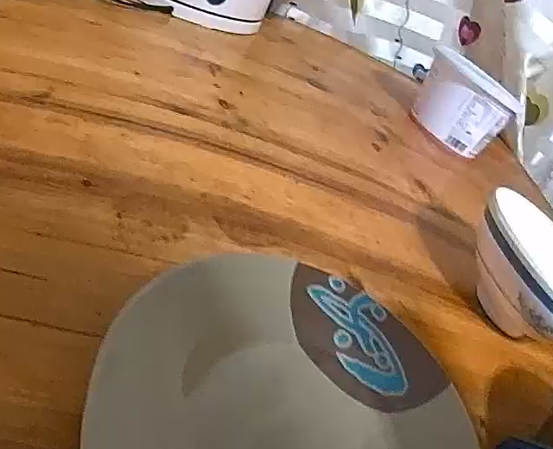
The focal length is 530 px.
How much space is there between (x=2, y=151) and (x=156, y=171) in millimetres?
79

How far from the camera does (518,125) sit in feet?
2.441

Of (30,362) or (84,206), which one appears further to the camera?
(84,206)

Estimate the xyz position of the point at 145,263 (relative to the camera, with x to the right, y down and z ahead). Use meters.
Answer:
(-0.055, 0.016, 0.219)

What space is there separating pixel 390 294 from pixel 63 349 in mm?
184

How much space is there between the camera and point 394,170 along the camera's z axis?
0.428 metres

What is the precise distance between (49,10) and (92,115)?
0.576ft

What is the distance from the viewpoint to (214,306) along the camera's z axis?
6.55 inches

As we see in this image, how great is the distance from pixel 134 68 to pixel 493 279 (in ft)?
0.890

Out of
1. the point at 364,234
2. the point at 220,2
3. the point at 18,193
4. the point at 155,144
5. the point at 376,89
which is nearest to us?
the point at 18,193

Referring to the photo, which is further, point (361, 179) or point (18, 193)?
point (361, 179)

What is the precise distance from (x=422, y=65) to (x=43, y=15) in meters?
0.592

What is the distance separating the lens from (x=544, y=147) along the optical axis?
85.5 centimetres

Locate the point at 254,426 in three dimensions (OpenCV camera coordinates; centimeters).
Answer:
(-0.5, 6.0, 15.1)

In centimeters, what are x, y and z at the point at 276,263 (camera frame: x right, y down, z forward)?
(0.0, 1.4, 19.4)

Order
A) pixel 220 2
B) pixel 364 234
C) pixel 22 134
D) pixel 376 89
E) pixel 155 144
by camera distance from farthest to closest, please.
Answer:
pixel 376 89 > pixel 220 2 > pixel 364 234 > pixel 155 144 > pixel 22 134

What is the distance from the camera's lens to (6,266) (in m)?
0.184

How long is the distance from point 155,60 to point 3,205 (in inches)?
8.29

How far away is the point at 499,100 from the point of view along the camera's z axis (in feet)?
1.670

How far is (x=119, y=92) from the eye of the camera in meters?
0.322

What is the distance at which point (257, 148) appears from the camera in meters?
0.341

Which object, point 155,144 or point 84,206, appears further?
point 155,144

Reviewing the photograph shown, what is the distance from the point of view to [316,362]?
18.1 centimetres
